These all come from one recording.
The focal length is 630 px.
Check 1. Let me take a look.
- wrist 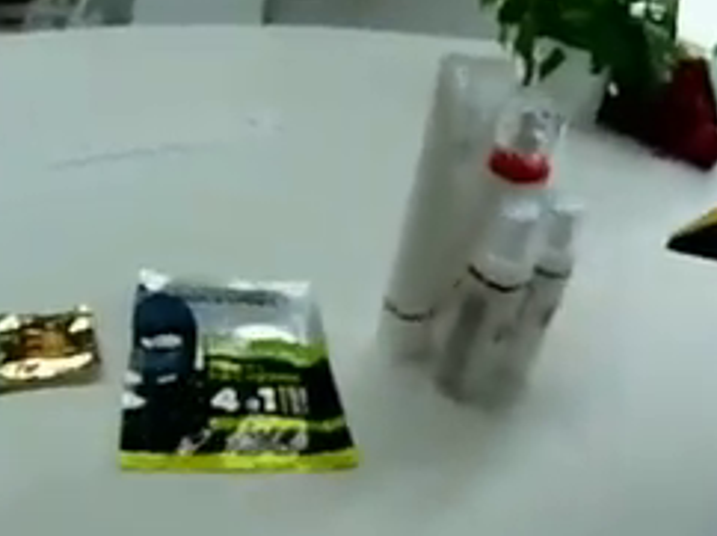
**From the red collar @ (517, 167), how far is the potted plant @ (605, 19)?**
0.755 m.

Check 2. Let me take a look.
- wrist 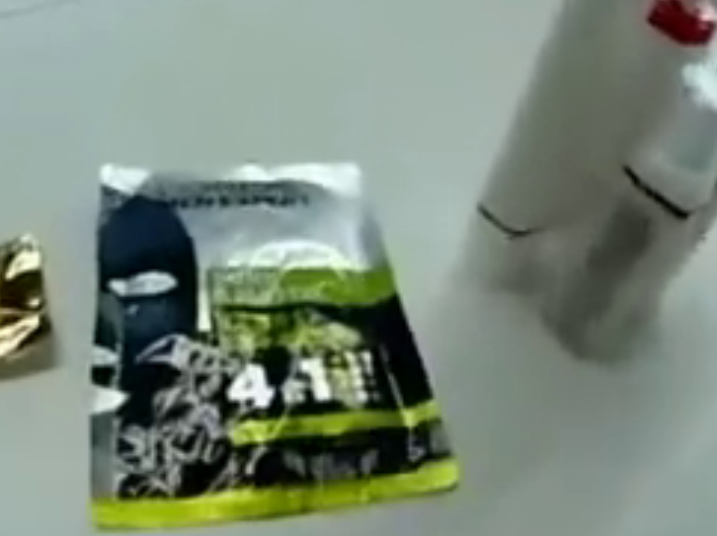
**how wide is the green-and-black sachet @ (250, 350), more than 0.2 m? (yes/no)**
No.

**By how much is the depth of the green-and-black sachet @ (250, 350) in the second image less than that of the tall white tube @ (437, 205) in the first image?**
0.112 m.

